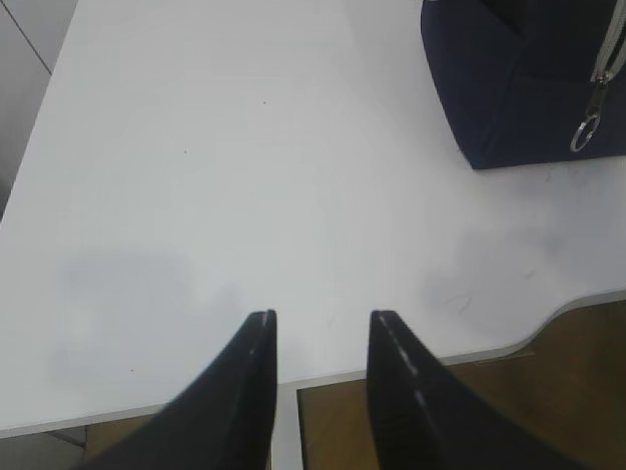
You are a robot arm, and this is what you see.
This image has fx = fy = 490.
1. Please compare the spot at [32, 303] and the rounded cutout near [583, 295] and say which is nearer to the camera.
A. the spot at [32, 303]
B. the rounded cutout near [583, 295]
B
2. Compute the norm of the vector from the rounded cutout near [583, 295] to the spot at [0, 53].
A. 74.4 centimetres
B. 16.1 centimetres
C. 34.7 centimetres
A
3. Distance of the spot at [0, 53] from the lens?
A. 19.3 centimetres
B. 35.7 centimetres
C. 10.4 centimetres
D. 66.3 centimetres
D
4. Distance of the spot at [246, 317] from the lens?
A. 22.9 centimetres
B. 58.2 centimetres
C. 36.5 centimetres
C
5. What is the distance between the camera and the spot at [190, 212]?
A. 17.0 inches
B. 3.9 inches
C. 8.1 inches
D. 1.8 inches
A
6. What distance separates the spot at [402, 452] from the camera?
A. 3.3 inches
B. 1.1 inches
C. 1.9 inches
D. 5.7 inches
A
